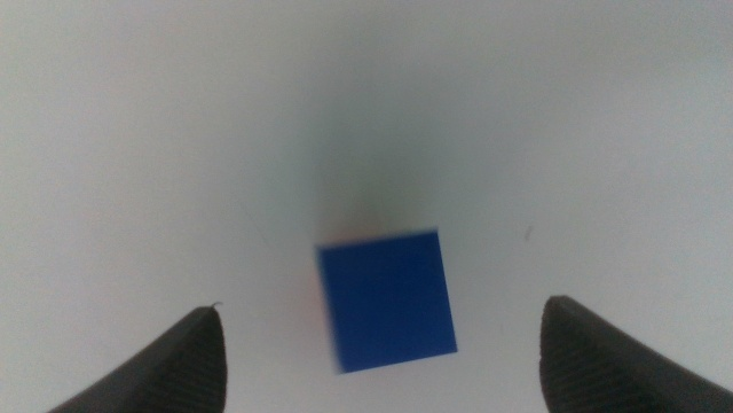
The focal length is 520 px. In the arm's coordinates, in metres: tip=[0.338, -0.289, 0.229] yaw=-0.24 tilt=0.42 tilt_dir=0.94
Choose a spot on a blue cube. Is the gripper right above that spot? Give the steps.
Blue cube: at (387, 297)
Spot straight below the gripper: (322, 265)
Offset right in the picture ≈ 0.020 m
Offset up in the picture ≈ -0.005 m
Picture right, in the arm's axes = (cos(yaw), sin(yaw)) = (cos(-0.24), sin(-0.24)) = (0.971, -0.238)
Picture up, in the arm's axes = (-sin(yaw), cos(yaw)) = (0.238, 0.971)
Move = offset right · picture right + offset up · picture up = 0.020 · (0.971, -0.238) + (-0.005) · (0.238, 0.971) = (0.018, -0.010) m
Goal = tip + move = (0.338, -0.289) + (0.018, -0.010) = (0.356, -0.299) m
Distance to move = √(0.018² + (-0.010)²) = 0.021 m
Lined up (within 0.02 m)? 0.021 ≥ 0.02, so no
